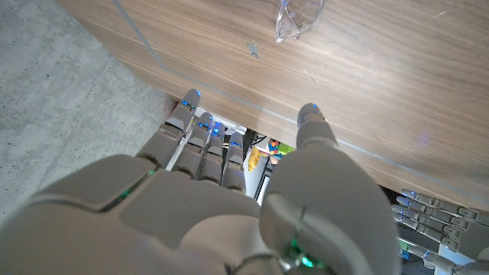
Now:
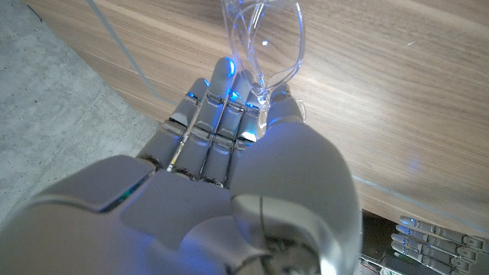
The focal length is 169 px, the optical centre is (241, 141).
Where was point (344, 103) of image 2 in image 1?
[359, 77]
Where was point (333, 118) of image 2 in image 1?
[346, 93]
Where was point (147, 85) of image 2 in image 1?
[153, 56]
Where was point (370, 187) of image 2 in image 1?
[378, 160]
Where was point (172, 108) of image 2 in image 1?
[179, 81]
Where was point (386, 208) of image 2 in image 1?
[391, 180]
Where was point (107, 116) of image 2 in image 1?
[116, 88]
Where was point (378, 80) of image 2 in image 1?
[400, 54]
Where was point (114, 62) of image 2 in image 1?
[119, 32]
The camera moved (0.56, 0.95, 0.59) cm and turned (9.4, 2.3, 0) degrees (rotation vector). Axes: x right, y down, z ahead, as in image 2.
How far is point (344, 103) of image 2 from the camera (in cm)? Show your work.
Match in image 1: (359, 77)
Lens distortion: small, but non-square pixels can throw off triangulation
Depth ~ 24.7 cm
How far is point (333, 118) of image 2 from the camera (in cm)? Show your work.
Match in image 1: (346, 93)
Lens distortion: small
Without the rotation = (346, 93) rotated by (-9.4, -2.3, 0) degrees = (334, 123)
Disparity in y = 123 - 118 = 5 px, too small to triangulate
Depth ~ 28.3 cm
